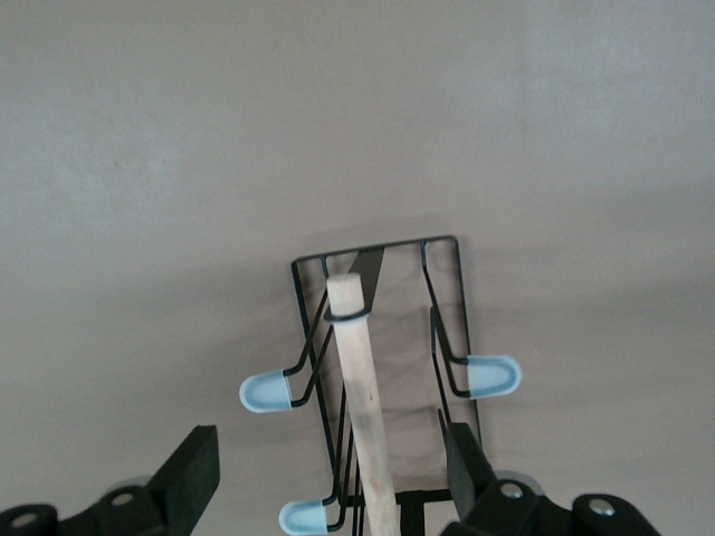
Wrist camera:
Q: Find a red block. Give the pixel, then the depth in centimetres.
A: I don't see the red block anywhere in the frame.
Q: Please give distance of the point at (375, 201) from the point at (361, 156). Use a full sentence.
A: The segment joining the point at (375, 201) and the point at (361, 156) has a length of 3.5 centimeters.
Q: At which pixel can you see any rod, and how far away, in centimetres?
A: (365, 391), 17.9 centimeters
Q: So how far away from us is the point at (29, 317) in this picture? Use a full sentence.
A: Along the camera's viewing axis, the point at (29, 317) is 38.1 centimeters out.
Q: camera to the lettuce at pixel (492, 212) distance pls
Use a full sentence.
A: The camera can't see the lettuce from here.
